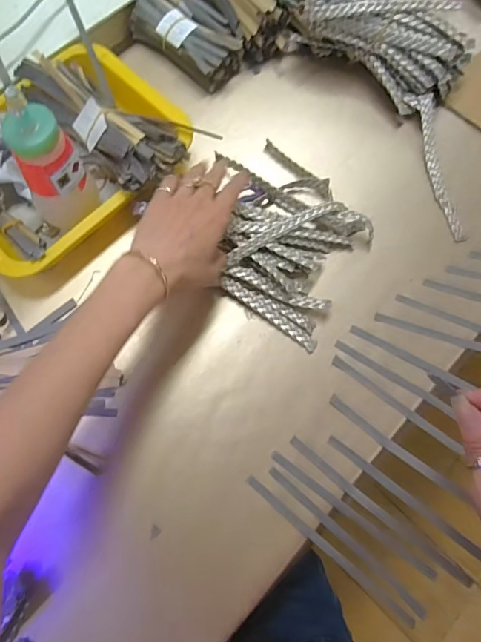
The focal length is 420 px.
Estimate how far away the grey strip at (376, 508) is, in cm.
37.2
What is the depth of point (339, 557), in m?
0.367
